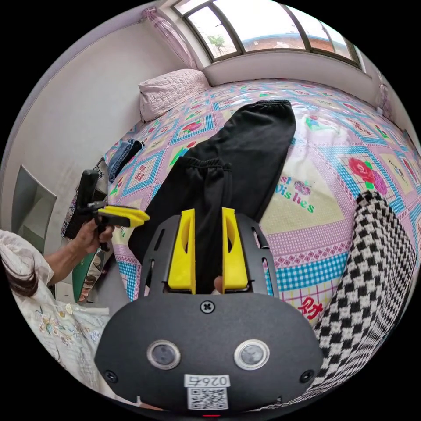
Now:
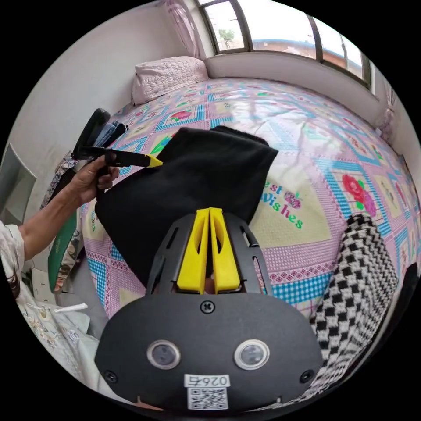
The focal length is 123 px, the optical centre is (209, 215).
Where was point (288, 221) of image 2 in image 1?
[300, 207]
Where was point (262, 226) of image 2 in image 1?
[276, 214]
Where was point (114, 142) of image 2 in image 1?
[133, 158]
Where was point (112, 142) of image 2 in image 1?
[130, 158]
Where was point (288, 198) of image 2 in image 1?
[298, 187]
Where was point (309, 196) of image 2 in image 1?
[318, 182]
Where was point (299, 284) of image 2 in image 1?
[316, 265]
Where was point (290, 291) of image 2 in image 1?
[309, 271]
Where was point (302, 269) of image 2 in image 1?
[318, 250]
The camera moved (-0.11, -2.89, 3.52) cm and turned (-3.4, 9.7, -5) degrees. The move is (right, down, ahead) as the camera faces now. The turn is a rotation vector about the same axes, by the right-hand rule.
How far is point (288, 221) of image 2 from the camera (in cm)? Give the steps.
Match in image 1: (300, 207)
Lens distortion: too large to triangulate
Depth by eye ≈ 22.1 cm
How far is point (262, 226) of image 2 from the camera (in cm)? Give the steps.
Match in image 1: (276, 214)
Lens distortion: too large to triangulate
Depth by eye ≈ 22.9 cm
